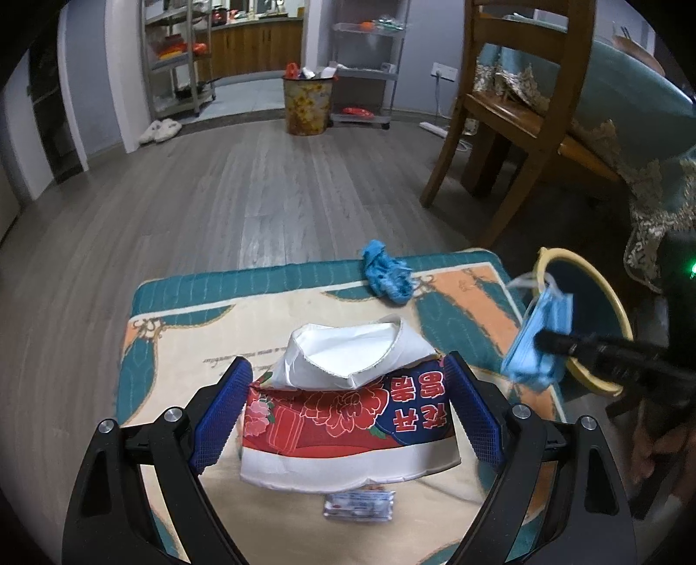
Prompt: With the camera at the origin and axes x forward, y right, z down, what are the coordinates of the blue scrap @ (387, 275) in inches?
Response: (11.2, 1.6, -0.5)

